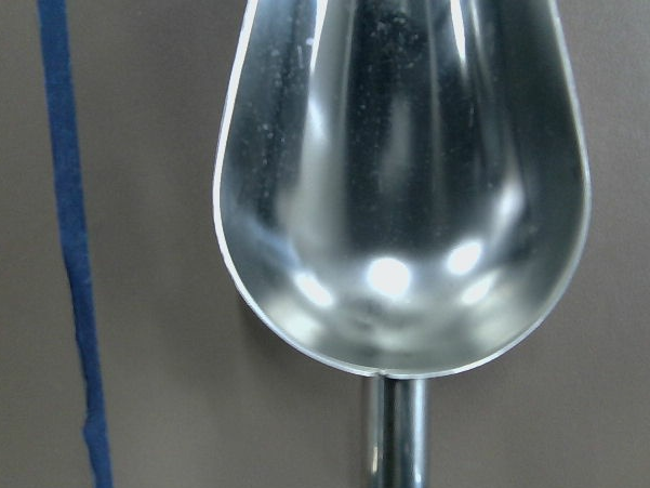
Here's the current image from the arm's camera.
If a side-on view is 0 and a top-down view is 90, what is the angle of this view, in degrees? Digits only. 85
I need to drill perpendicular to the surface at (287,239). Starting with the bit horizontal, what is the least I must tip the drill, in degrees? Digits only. 63
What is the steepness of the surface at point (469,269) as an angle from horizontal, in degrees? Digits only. 18
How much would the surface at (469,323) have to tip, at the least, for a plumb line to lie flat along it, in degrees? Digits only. 48
